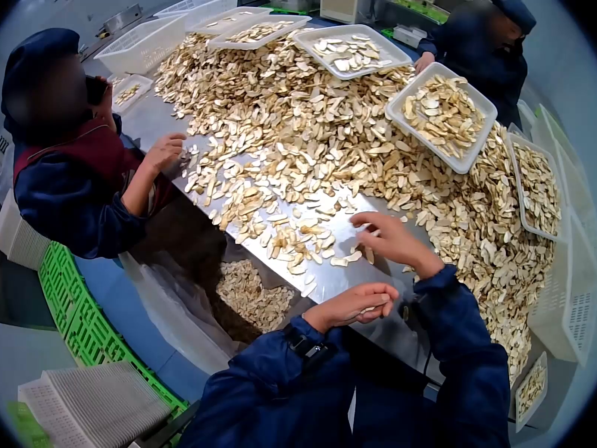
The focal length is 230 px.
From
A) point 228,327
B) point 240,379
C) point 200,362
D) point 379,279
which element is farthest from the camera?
point 228,327

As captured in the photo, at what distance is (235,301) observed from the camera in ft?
2.971

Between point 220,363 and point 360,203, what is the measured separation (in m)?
0.512

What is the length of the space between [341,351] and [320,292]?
0.508 ft

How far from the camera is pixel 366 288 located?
0.374 m

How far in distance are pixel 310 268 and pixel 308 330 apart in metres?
0.133

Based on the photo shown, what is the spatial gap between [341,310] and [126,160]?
0.666 meters

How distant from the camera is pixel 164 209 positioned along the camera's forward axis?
59.6cm

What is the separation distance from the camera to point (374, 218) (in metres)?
0.382

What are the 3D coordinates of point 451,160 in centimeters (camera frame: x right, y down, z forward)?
(29.5, -12.1, 35.5)

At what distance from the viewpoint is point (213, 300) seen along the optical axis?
94.3 centimetres

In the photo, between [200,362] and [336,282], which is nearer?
[336,282]

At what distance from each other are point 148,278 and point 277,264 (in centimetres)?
35.3

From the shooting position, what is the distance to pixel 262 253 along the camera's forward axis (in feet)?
1.482

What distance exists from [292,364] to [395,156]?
1.575 ft

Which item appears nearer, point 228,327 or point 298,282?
point 298,282

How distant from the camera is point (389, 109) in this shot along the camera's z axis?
39.0cm

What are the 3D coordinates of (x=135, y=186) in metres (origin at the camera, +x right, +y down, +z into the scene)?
(-0.362, -0.084, 0.411)

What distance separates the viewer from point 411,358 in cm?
37.8

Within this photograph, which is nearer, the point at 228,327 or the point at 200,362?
the point at 200,362

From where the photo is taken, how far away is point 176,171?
1.710 feet

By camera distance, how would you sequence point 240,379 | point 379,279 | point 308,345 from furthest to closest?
point 379,279
point 308,345
point 240,379

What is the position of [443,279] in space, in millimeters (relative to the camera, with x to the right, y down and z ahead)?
(228, 87, 299)
